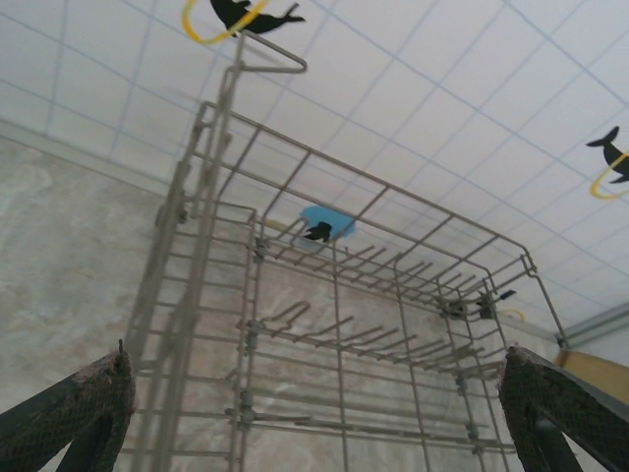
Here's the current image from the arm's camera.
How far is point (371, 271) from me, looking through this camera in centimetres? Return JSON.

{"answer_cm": 61.3}

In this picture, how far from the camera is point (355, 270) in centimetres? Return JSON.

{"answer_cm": 57.5}

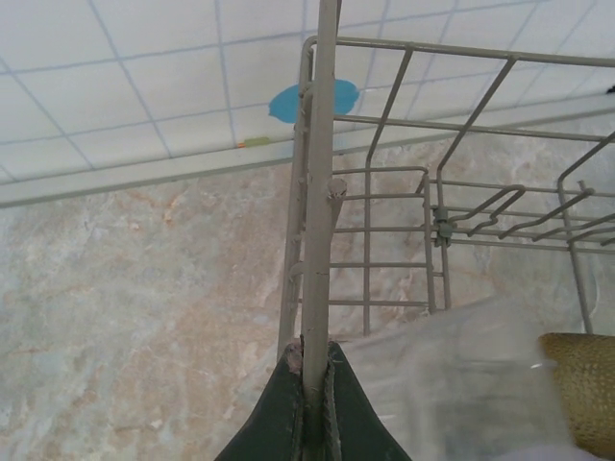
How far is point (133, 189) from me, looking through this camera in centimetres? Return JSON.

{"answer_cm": 35.6}

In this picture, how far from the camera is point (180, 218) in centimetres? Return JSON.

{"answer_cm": 34.6}

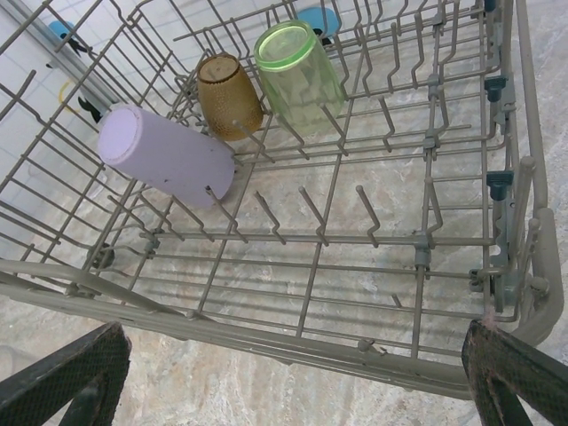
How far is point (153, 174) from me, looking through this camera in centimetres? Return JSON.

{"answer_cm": 33.8}

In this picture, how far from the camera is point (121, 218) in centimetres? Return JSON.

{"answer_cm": 51.7}

